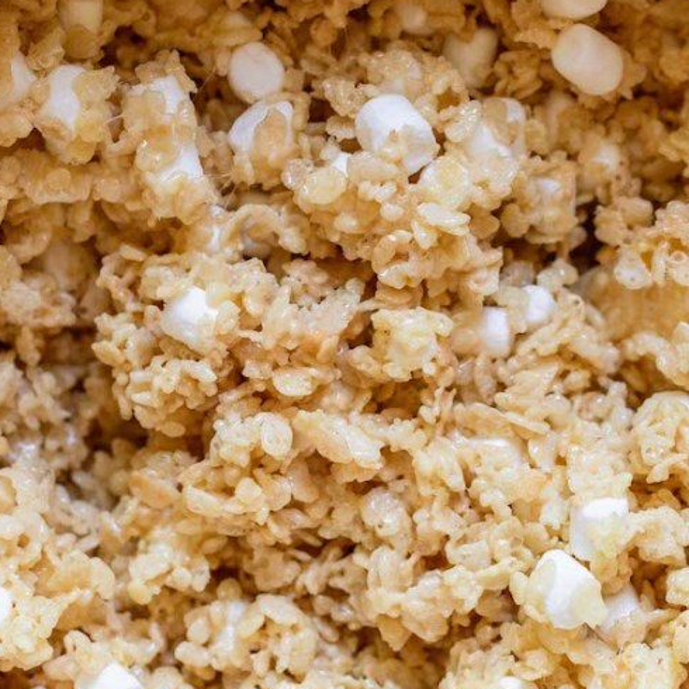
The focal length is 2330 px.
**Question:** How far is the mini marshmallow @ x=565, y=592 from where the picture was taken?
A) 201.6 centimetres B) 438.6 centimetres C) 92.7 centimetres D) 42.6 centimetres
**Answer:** D)

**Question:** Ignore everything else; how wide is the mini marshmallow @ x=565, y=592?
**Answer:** 1.2 centimetres

